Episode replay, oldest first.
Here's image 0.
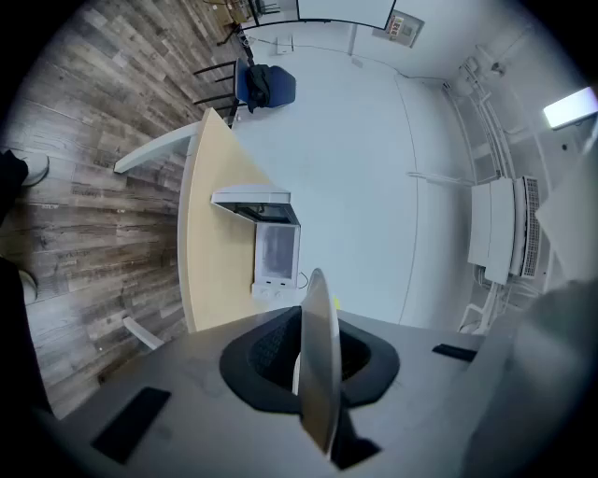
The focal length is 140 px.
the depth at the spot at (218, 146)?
35.5 cm
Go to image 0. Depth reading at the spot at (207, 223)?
37.2 cm
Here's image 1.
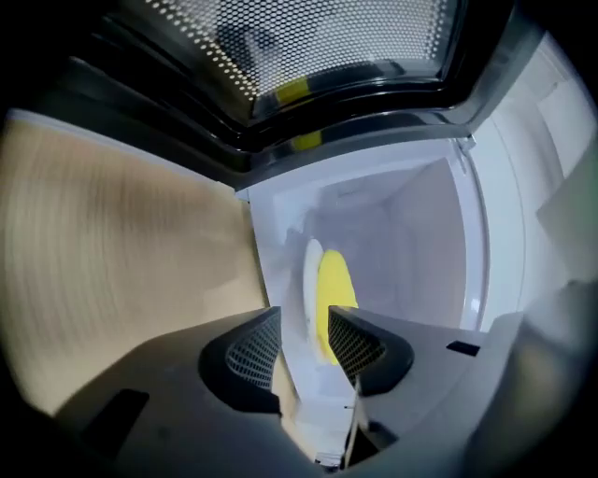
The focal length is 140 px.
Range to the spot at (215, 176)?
10.1 cm
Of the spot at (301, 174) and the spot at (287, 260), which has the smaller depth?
the spot at (301, 174)
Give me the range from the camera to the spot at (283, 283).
14.4 cm
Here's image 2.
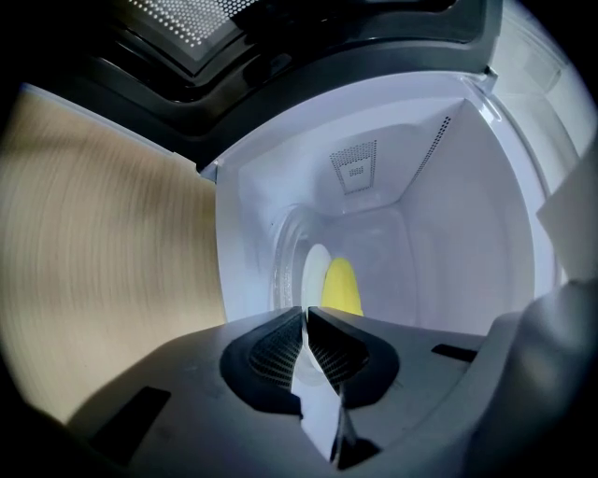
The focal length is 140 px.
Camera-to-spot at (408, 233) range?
23.7 cm
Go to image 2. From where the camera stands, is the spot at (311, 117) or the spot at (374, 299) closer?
the spot at (311, 117)
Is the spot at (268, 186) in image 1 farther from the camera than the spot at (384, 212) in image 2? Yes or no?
no
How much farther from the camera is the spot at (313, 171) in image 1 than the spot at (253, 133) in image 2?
3.5 cm
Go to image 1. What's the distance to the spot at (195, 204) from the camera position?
9.7 cm
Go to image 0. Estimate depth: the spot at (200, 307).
34.3 cm
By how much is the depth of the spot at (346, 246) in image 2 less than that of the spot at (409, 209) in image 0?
84.5 cm
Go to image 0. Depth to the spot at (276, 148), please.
118.5 cm
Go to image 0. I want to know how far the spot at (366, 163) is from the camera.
113.9 cm
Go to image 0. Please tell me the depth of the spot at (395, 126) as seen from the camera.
108.8 cm
